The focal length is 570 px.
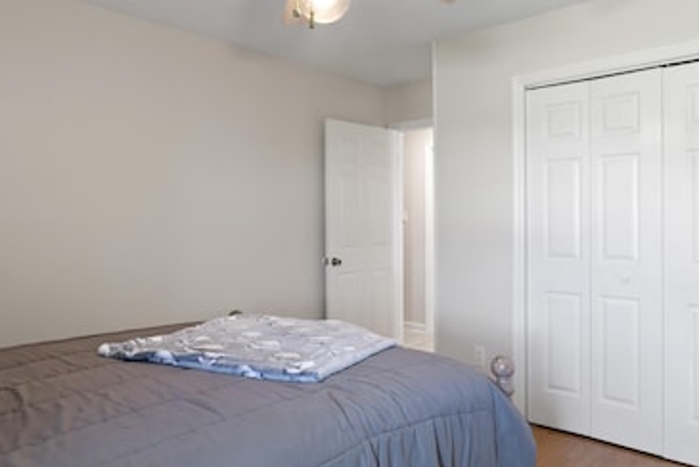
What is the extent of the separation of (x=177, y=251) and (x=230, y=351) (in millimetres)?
1827

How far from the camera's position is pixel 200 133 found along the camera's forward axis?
359 centimetres

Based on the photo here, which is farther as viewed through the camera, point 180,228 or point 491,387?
point 180,228

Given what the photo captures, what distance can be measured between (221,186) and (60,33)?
122 cm

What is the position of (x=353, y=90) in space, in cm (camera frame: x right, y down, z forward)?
(4, -115, 456)

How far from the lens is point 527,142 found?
10.5ft

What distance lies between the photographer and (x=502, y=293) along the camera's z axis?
3.34 m

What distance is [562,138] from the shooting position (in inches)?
121

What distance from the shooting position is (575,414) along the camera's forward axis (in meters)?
3.09

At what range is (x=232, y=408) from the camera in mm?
1371

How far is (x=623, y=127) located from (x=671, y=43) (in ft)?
1.47

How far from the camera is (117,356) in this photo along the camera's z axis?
6.25 feet

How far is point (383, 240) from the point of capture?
4.65 metres

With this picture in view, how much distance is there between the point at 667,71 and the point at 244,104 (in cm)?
253

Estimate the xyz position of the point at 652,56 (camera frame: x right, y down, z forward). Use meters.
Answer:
(1.51, -0.88, 2.74)

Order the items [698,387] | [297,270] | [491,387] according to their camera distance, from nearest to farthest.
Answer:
[491,387] < [698,387] < [297,270]

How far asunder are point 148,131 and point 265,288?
1276mm

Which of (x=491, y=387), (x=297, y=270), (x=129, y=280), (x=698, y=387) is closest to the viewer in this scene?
(x=491, y=387)

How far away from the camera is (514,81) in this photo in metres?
3.24

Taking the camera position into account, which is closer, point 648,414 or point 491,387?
point 491,387

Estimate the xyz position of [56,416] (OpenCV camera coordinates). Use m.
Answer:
(-0.67, 0.42, 1.35)

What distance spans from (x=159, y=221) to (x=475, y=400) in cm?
236

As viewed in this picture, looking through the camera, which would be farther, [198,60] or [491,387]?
[198,60]
